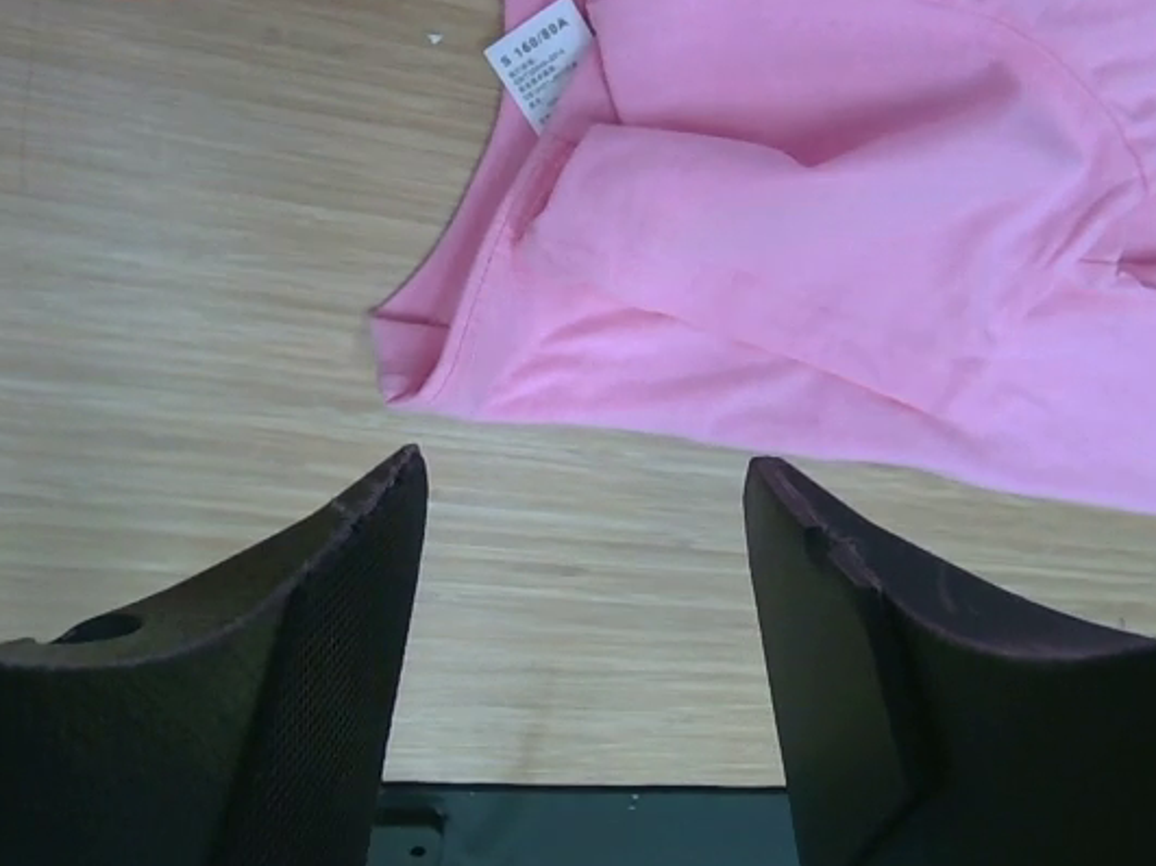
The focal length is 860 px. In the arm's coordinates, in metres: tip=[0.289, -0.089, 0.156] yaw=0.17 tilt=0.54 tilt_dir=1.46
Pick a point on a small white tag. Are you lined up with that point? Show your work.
Small white tag: pixel (534, 59)
Where the gripper would land: (523, 264)
Gap right in the image: about 0.005 m
Gap up in the image: about 0.065 m
Image right, in the arm's axes = (cos(yaw), sin(yaw)) = (cos(0.17), sin(0.17)) = (0.986, 0.169)
Image up, in the arm's axes = (-sin(yaw), cos(yaw)) = (-0.169, 0.986)
Move = gap right * image right + gap up * image up = 0.005 * (0.986, 0.169) + 0.065 * (-0.169, 0.986) = (-0.006, 0.065) m
New position = tip + move = (0.289, -0.089) + (-0.006, 0.065) = (0.283, -0.024) m
Distance to move = sqrt((-0.006)^2 + 0.065^2) = 0.065 m
Lined up (within 0.02 m)? 0.065 >= 0.02, so no
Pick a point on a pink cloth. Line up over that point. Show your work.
Pink cloth: pixel (917, 172)
Where the gripper would land: (523, 264)
Gap right in the image: about 0.138 m
Gap up in the image: about 0.028 m
Image right, in the arm's axes = (cos(yaw), sin(yaw)) = (cos(0.17), sin(0.17)) = (0.986, 0.169)
Image up, in the arm's axes = (-sin(yaw), cos(yaw)) = (-0.169, 0.986)
Move = gap right * image right + gap up * image up = 0.138 * (0.986, 0.169) + 0.028 * (-0.169, 0.986) = (0.131, 0.051) m
New position = tip + move = (0.289, -0.089) + (0.131, 0.051) = (0.420, -0.038) m
Distance to move = sqrt(0.131^2 + 0.051^2) = 0.141 m
Lined up before moving (within 0.02 m)? 0.141 >= 0.02, so no
